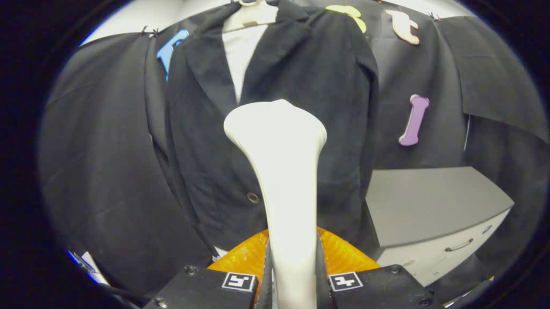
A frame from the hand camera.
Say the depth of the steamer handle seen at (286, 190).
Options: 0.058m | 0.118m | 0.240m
0.118m
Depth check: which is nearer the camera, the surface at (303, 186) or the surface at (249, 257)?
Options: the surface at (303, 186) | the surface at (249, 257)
the surface at (249, 257)
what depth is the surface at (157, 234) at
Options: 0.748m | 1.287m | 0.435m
0.748m
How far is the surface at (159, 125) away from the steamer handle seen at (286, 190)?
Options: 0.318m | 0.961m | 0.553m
0.961m
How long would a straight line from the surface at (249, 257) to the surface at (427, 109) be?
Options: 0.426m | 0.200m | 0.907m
0.907m
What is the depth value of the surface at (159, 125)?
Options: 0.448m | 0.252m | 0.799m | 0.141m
0.799m
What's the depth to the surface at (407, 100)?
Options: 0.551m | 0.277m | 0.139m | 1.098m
0.551m
